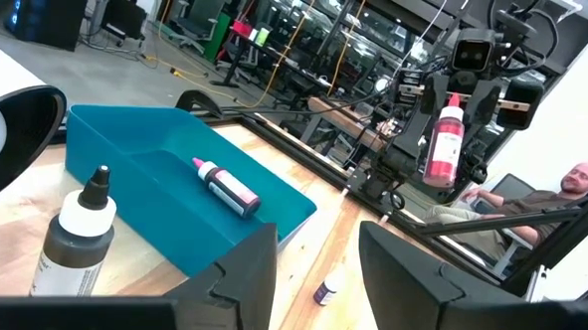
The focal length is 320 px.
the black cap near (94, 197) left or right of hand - left
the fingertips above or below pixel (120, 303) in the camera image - above
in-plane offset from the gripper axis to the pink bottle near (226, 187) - 9.9 cm to the left / 9.8 cm down
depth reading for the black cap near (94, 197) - 17.7 cm
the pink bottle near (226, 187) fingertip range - 33.9 cm
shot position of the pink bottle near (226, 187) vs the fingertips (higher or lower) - higher
